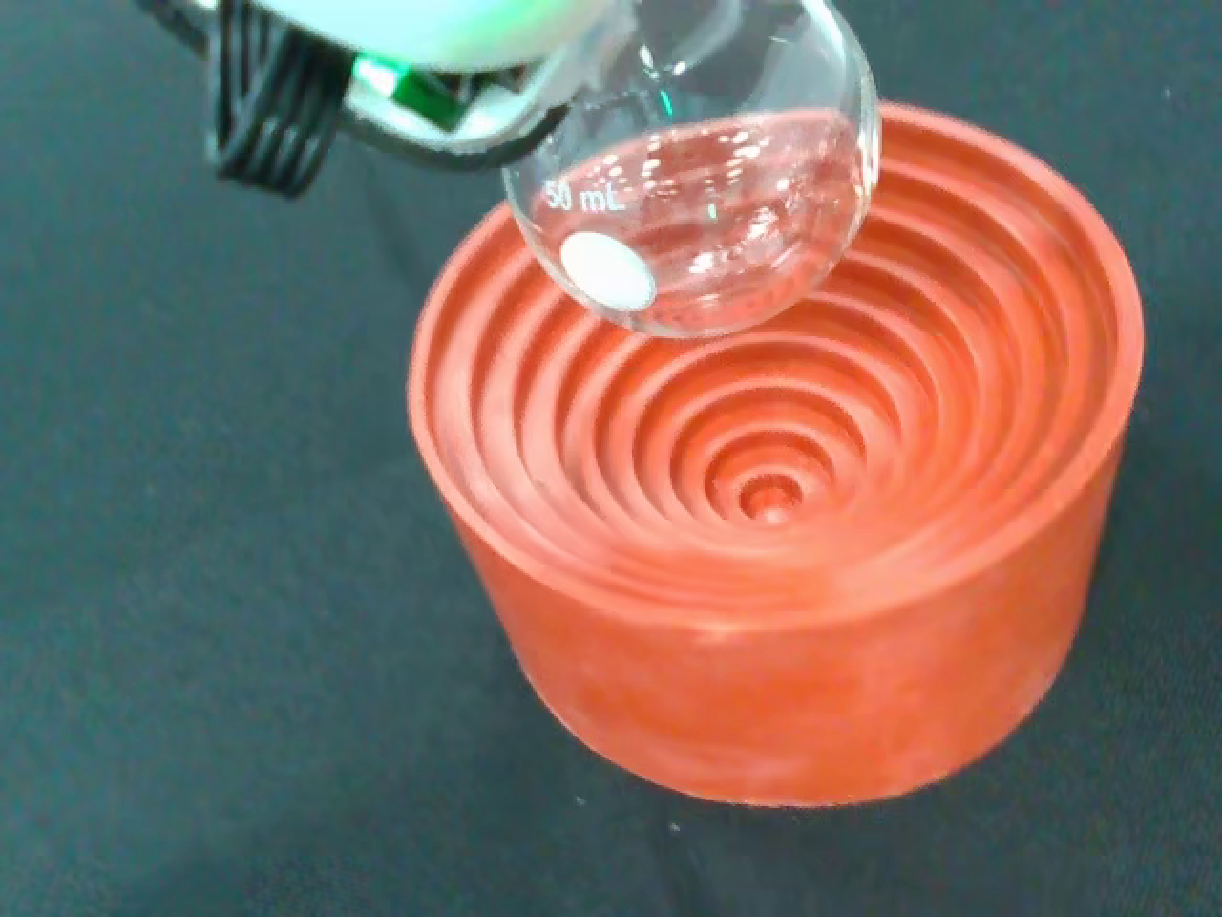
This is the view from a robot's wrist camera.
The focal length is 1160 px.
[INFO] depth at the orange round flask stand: 6.9 in
